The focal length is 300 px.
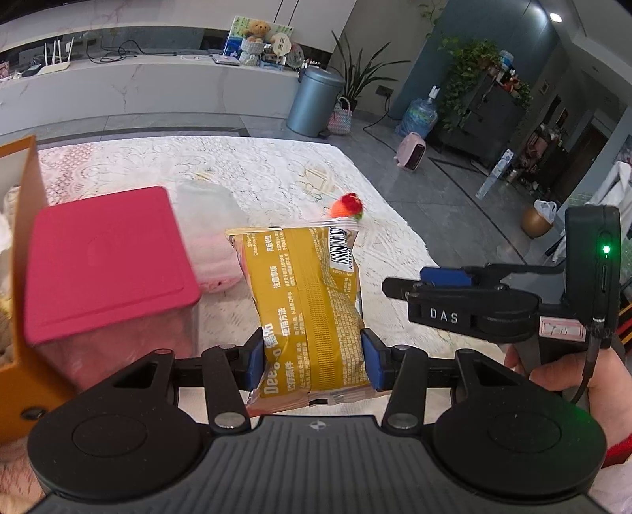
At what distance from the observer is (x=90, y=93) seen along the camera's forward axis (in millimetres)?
978

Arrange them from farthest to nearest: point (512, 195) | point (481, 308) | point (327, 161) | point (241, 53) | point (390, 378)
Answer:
point (512, 195) → point (241, 53) → point (327, 161) → point (481, 308) → point (390, 378)

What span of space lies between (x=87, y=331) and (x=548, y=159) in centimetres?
540.8

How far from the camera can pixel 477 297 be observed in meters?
0.161

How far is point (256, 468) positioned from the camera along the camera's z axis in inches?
1.90

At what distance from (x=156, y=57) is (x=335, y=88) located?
3.379ft

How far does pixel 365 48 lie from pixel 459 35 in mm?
928

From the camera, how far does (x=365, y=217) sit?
0.496m

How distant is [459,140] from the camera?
7.821 feet

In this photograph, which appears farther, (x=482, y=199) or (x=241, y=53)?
(x=482, y=199)

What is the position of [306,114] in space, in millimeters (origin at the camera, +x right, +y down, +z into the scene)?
(-53, -854, 1533)

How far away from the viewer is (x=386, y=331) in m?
0.347

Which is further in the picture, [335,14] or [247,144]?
[335,14]

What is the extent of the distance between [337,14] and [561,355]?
6.882 ft

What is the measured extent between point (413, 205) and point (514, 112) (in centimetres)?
221.0

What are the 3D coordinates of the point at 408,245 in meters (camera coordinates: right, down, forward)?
(0.159, -0.033, 0.491)

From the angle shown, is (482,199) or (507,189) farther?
(507,189)

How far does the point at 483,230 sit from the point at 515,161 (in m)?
2.548

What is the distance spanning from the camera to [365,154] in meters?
1.730

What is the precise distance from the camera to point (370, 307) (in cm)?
36.5

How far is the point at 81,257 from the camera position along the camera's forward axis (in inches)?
5.56

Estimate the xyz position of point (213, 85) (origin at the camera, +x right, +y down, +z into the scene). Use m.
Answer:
(-0.555, -0.968, 1.315)

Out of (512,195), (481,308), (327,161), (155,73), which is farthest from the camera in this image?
(512,195)
